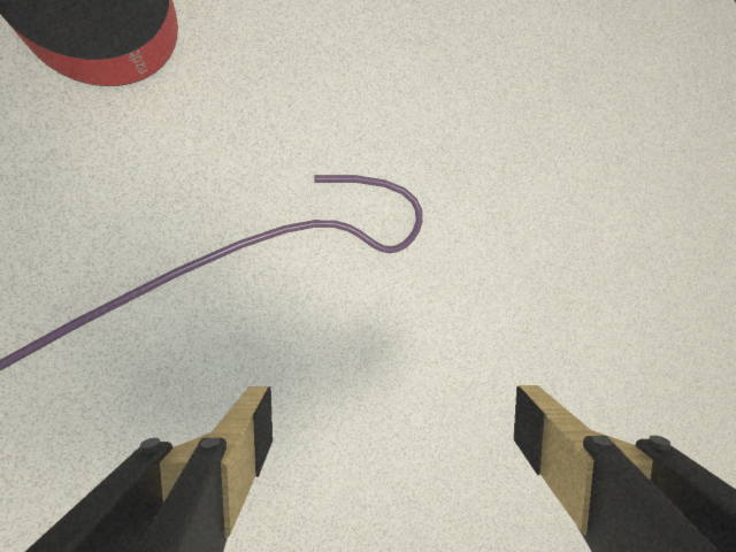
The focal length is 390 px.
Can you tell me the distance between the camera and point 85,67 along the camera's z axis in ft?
0.70

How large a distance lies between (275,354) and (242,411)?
0.428 feet

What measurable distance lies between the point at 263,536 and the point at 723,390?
1.352ft

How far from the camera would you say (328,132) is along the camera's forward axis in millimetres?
273

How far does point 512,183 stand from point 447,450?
0.21 meters

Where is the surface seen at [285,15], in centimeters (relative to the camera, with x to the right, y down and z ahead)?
(-5.7, -18.0, 27.1)

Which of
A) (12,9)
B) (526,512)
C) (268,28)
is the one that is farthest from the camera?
(526,512)

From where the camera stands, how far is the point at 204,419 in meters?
0.24

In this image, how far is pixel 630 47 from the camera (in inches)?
14.27

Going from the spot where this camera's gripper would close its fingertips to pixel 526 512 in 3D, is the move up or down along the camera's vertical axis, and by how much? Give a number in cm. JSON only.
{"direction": "down", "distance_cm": 12.6}

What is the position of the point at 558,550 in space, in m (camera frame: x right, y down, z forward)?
(0.144, 0.208, 0.298)

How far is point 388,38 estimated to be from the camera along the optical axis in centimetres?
29.2

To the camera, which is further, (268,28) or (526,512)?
(526,512)

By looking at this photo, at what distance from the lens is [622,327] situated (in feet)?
1.09

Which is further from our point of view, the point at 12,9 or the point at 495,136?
the point at 495,136

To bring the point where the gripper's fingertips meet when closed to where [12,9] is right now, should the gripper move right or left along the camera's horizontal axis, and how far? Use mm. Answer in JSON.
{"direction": "left", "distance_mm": 186}

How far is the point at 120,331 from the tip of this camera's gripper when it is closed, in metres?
0.18

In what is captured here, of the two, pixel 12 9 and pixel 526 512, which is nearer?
pixel 12 9

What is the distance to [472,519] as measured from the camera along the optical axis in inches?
11.02

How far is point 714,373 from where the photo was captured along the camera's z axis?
35.9cm

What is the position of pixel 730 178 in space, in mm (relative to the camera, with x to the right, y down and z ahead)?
(357, -96, 387)

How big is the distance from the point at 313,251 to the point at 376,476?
157mm

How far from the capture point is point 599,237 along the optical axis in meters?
0.33

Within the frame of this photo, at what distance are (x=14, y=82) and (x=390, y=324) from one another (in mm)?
265

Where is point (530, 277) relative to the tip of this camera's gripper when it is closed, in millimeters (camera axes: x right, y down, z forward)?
(119, -48, 168)

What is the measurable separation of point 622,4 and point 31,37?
0.46m

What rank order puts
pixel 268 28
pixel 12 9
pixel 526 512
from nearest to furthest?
1. pixel 12 9
2. pixel 268 28
3. pixel 526 512
